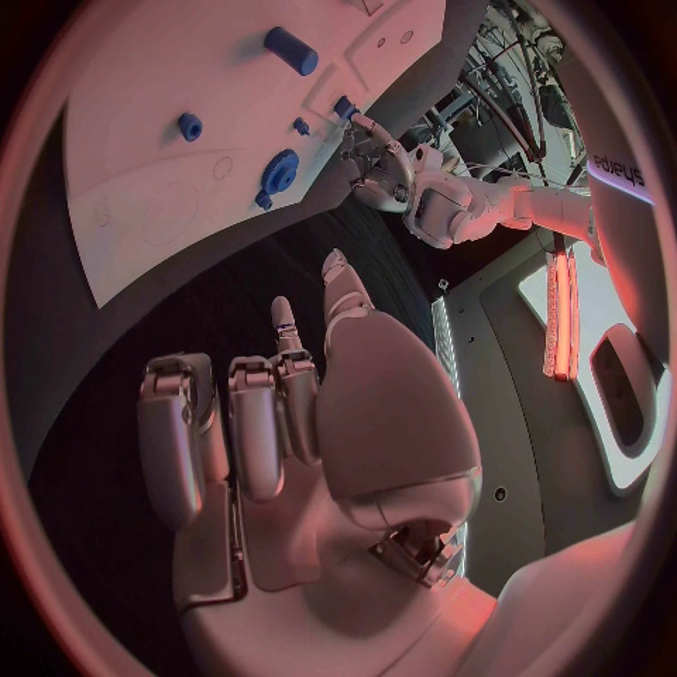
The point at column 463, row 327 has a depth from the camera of 1.76 meters.
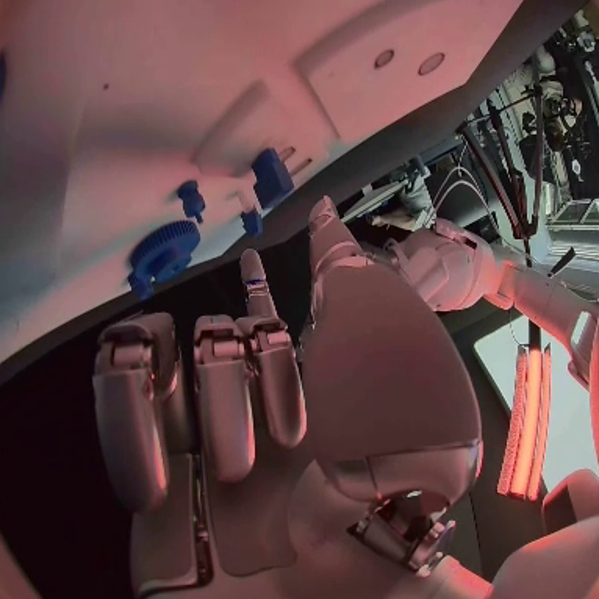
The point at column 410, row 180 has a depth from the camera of 1.23 meters.
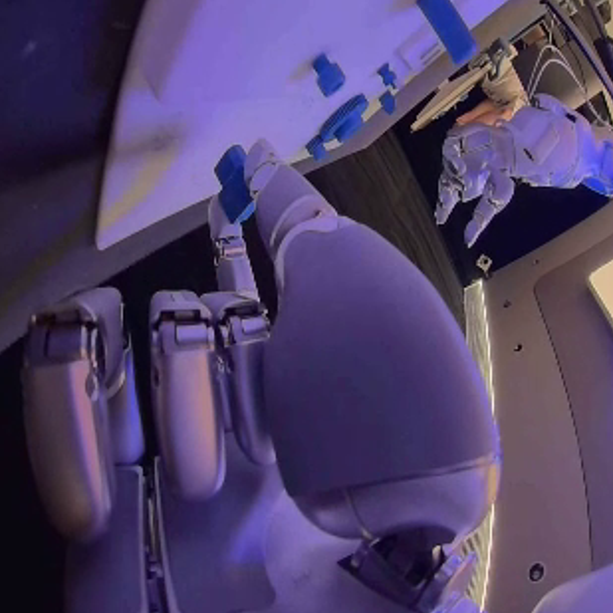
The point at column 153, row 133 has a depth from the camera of 0.09 meters.
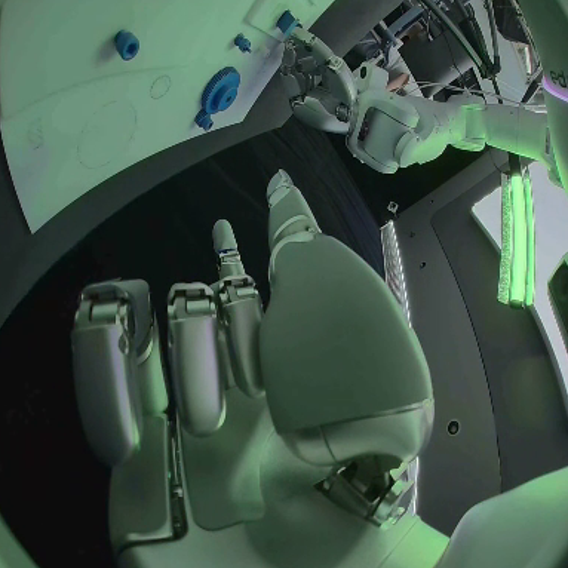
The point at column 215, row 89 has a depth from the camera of 0.19 meters.
